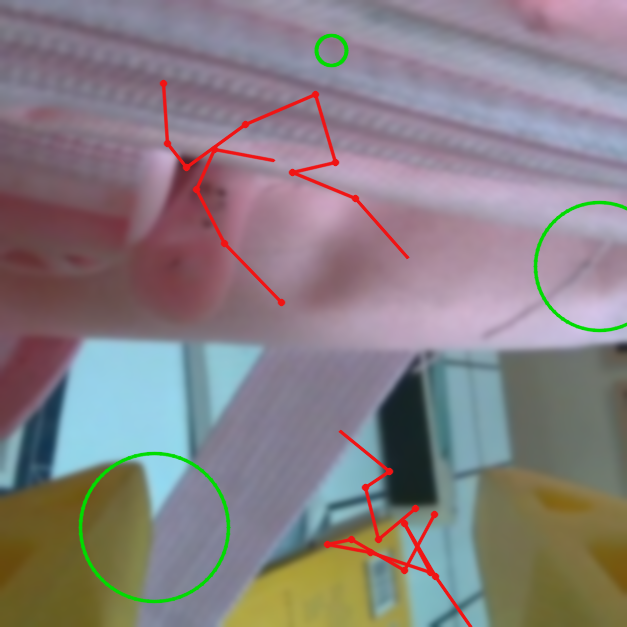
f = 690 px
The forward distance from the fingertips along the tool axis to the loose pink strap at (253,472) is 3.9 cm.
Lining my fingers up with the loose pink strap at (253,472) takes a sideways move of 1.2 cm left.
